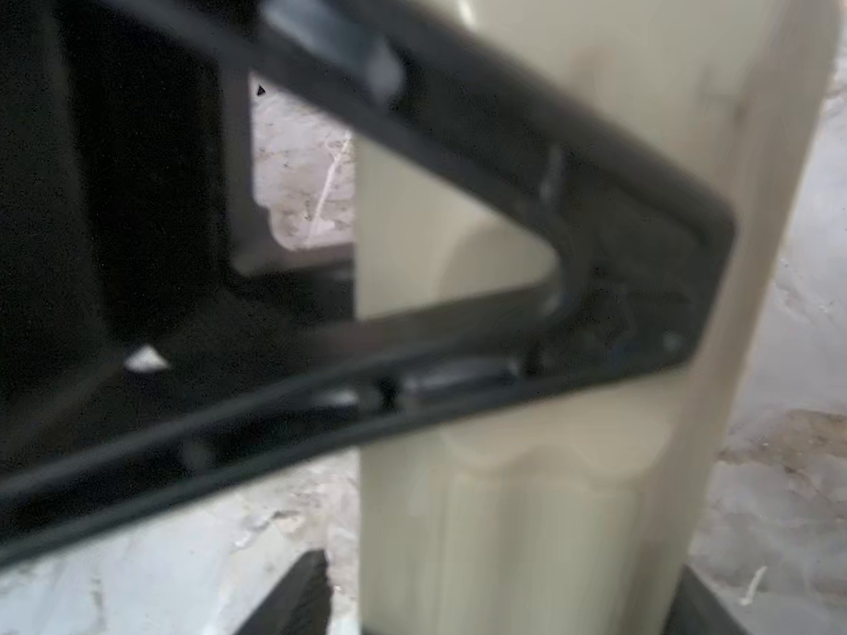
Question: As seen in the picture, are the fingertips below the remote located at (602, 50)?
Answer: yes

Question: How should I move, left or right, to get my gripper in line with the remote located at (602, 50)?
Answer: right

